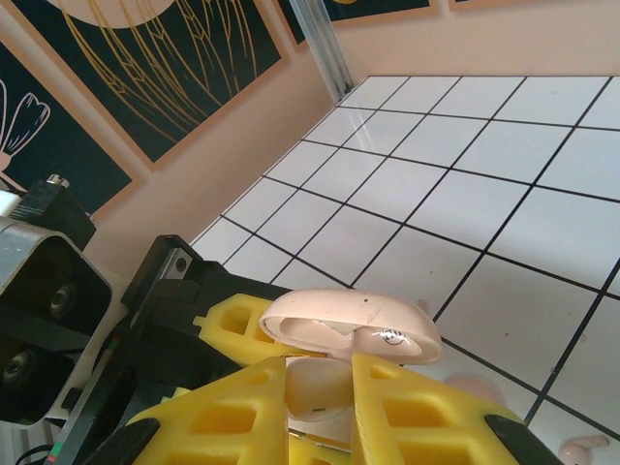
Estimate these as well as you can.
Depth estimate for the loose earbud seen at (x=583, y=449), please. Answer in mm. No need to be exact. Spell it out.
two hundred forty-five millimetres
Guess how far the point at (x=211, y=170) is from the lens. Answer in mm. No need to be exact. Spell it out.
six hundred eighty-eight millimetres
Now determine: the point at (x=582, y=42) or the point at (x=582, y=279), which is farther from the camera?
the point at (x=582, y=42)
